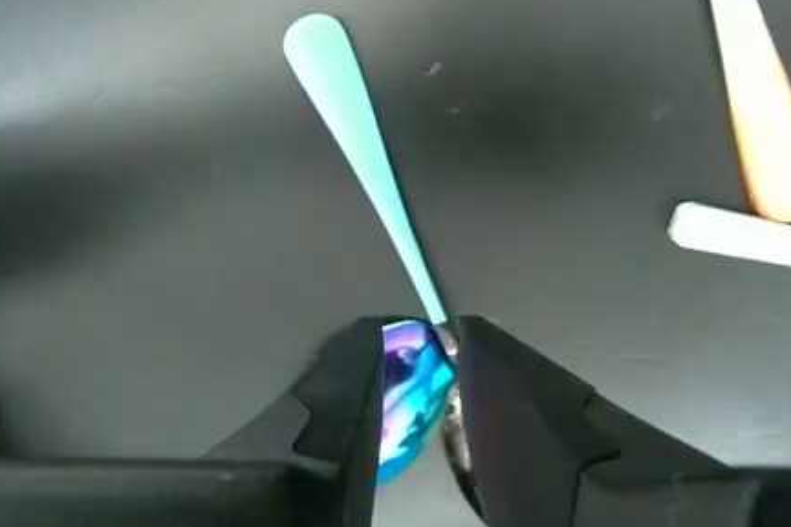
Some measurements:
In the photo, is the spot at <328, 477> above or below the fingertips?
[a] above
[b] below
[b] below
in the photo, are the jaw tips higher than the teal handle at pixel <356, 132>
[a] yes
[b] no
[b] no
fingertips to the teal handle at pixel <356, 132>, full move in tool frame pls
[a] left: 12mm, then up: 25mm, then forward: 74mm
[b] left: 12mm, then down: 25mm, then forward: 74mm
[a] left: 12mm, then up: 25mm, then forward: 74mm
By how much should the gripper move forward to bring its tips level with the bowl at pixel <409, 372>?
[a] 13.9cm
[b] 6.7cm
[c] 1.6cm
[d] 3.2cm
[b] 6.7cm
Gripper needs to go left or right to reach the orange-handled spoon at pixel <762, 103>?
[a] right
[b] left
[a] right
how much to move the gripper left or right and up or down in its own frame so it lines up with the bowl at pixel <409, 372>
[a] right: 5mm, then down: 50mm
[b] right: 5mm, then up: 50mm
[a] right: 5mm, then down: 50mm
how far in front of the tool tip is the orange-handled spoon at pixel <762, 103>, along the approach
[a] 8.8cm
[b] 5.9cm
[b] 5.9cm
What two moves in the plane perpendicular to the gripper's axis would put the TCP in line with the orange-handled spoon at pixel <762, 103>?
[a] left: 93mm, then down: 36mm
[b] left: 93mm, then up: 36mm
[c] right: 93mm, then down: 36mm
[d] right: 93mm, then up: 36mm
[d] right: 93mm, then up: 36mm
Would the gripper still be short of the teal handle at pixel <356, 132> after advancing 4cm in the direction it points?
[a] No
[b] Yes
[b] Yes
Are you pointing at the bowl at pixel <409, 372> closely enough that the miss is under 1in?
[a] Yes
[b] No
[b] No
